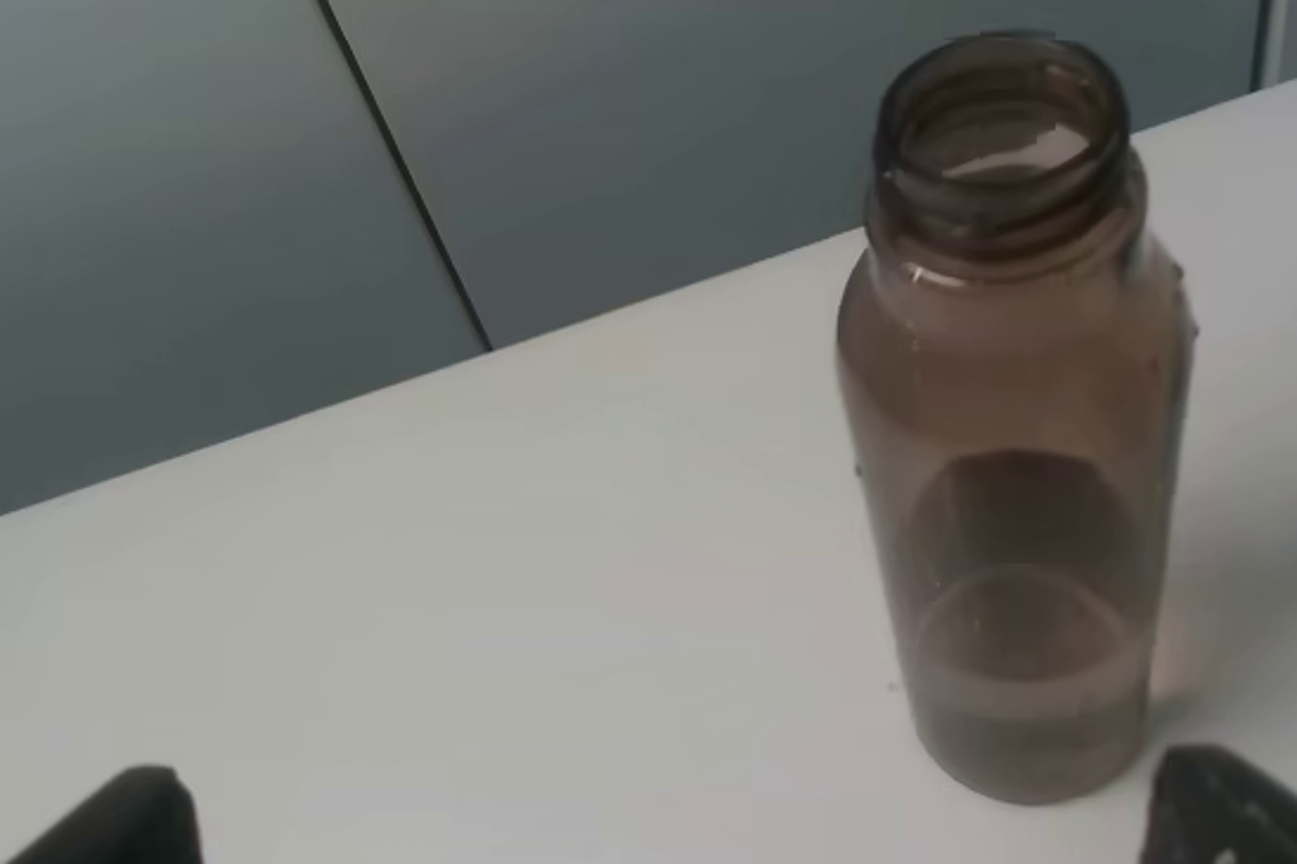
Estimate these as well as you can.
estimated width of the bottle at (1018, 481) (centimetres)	6.6
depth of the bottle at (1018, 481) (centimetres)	27.1
